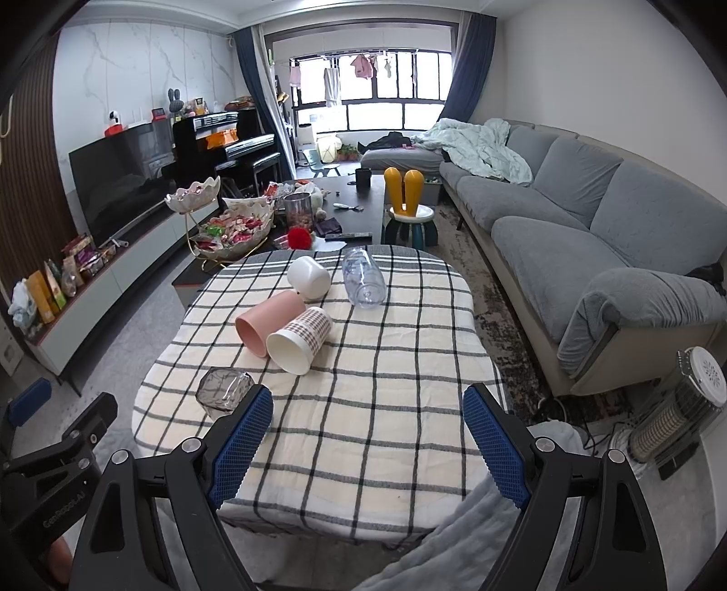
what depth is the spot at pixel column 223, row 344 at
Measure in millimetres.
440 millimetres.
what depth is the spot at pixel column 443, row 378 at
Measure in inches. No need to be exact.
15 inches.
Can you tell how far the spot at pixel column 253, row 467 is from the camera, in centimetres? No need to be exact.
28 centimetres.
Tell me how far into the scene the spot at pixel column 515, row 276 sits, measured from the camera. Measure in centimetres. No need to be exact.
97 centimetres.
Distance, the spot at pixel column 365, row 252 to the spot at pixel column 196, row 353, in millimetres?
363 millimetres.
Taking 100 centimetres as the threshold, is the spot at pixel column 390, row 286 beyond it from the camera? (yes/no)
No.
